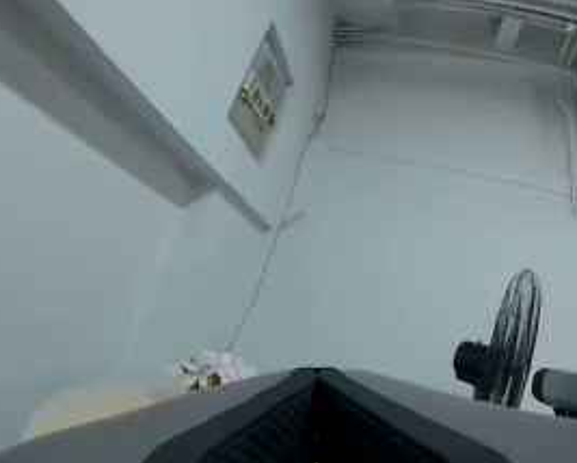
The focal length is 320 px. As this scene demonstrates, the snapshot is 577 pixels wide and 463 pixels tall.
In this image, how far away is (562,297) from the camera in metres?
1.646

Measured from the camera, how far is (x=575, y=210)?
174.0 cm

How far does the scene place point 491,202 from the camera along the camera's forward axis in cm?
190.7

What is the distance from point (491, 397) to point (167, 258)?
1433 mm

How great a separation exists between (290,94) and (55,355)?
1.729m

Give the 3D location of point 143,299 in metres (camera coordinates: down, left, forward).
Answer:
(0.287, 0.599, 1.292)

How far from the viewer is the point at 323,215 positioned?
2.130 meters

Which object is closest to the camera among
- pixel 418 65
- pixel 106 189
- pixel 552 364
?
pixel 106 189

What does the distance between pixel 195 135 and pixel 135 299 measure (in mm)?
690

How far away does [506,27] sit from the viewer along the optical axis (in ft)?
6.156

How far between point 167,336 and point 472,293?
5.567ft

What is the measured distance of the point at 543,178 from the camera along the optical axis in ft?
6.068

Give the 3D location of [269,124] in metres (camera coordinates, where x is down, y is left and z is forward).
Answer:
(-0.601, 0.114, 1.760)

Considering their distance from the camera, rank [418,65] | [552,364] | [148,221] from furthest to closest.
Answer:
1. [418,65]
2. [552,364]
3. [148,221]

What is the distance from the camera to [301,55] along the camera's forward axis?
1829 millimetres

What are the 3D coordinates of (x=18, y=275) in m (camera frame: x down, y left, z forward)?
(0.132, 0.729, 0.747)

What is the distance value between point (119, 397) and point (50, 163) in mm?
638

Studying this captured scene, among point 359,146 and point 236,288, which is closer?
point 236,288

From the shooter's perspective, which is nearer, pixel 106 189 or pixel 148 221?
pixel 106 189

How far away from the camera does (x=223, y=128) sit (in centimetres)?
126.3

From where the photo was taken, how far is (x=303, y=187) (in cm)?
221.3

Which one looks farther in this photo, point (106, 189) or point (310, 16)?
point (310, 16)

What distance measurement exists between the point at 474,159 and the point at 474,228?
504 millimetres
